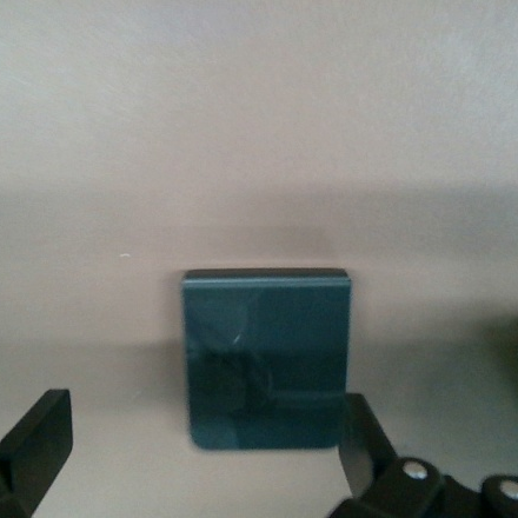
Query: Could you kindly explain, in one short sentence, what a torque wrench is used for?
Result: A torque wrench is used to tighten bolts or nuts to a specific torque.
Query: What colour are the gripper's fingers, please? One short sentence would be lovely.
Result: The gripper's fingers are black.
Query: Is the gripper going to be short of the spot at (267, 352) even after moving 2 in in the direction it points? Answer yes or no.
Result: No
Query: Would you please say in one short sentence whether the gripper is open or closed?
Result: The gripper is open, with its fingers spread apart.
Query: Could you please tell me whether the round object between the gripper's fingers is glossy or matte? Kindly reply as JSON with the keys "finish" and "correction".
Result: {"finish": "glossy", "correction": "The object is not round; it is squarish with slightly rounded corners."}
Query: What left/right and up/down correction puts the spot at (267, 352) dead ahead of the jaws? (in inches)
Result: Right: 0.9 in; up: 0.2 in
